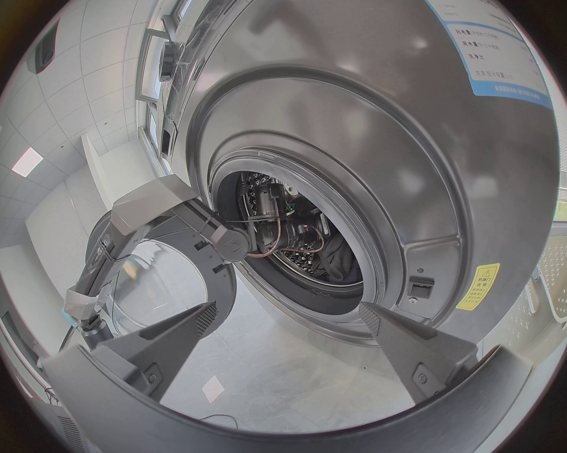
Depth estimate for the spot at column 183, row 262, please. I need it in centimeters. A rough figure will do. Write numbers in words.
thirty-three centimetres
Work out how far the spot at column 287, row 367 is from the camera's viewpoint. I need it in centimeters. A rough figure will do. Write numbers in words.
forty-three centimetres
Does the spot at column 340, row 289 lie beyond 10 centimetres of the camera? (yes/no)
yes
